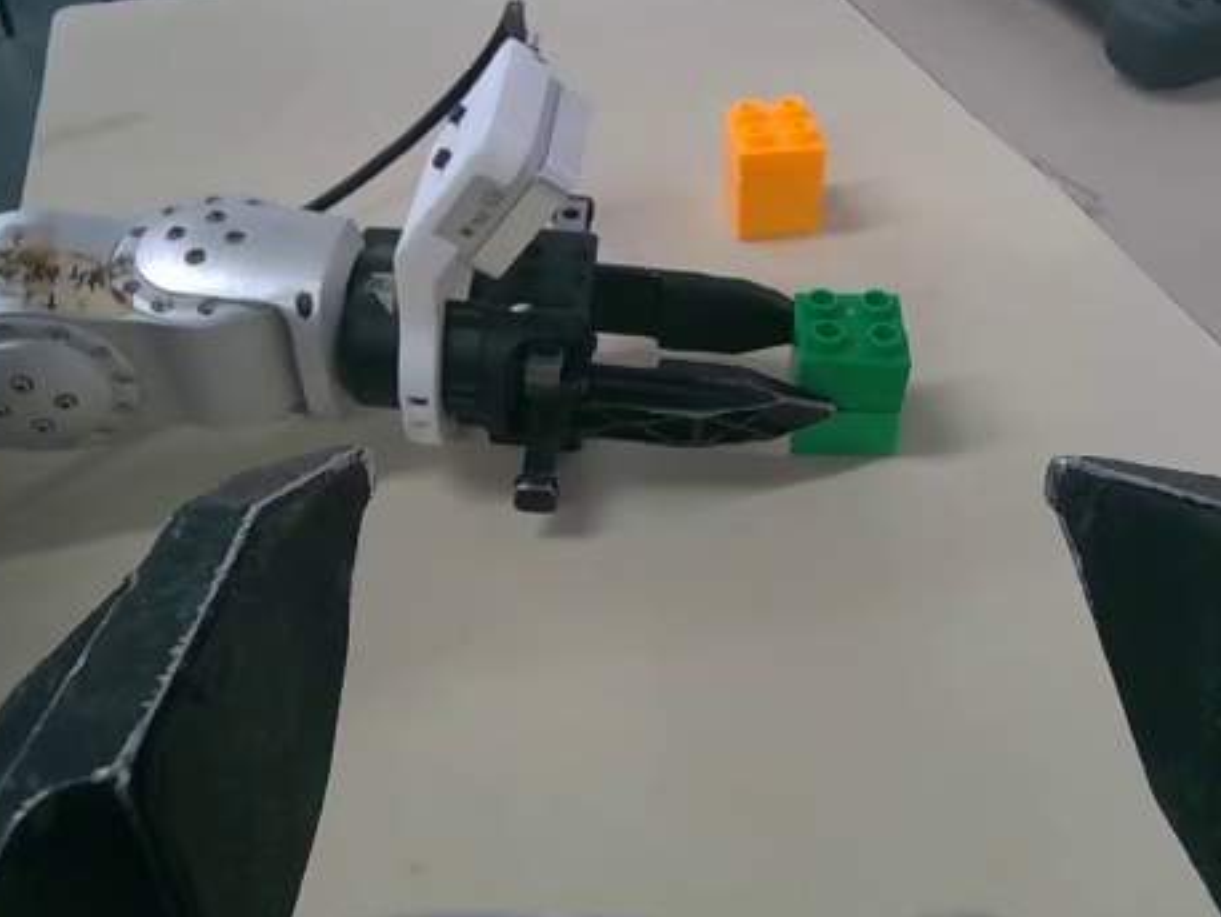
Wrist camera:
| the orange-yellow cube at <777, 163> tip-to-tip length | 5.0 cm |
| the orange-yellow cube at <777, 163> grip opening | 3.3 cm |
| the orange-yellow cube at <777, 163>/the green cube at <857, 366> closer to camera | the green cube |
